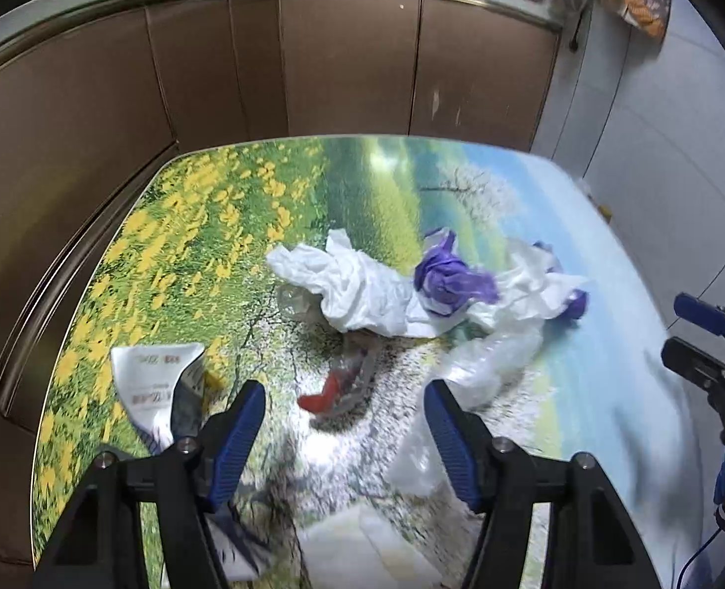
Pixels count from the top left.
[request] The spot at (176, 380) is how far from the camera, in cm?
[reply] Approximately 12.6 cm.
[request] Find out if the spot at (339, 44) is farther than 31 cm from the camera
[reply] Yep.
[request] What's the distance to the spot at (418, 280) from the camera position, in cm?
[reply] Depth: 19.0 cm.
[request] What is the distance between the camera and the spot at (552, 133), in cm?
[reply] 73.8 cm or so.
